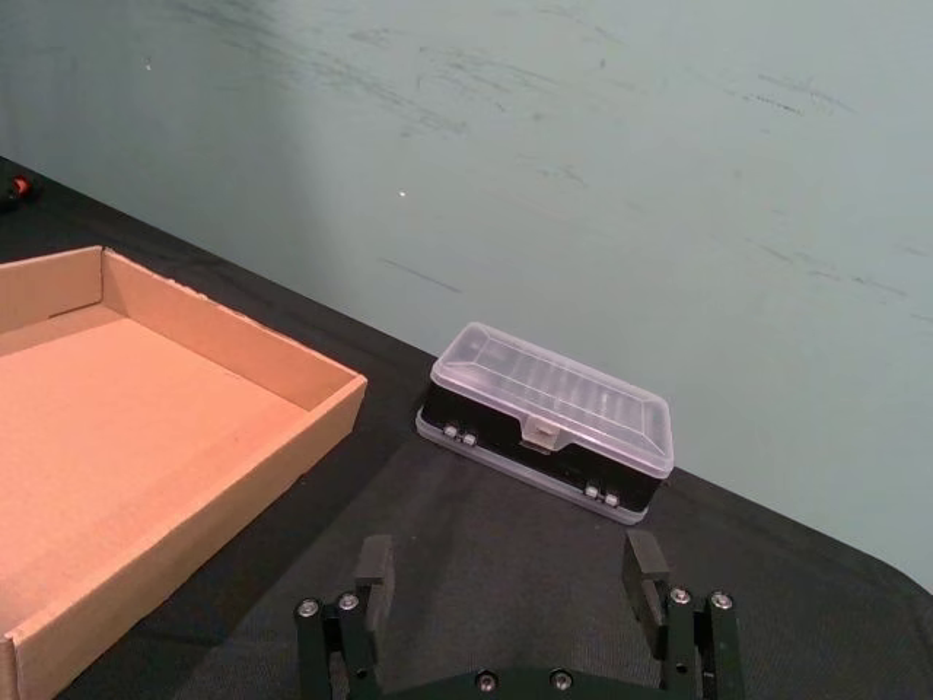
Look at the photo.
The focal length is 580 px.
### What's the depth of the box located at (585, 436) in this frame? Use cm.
34.4 cm

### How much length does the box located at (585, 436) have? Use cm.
15.3 cm

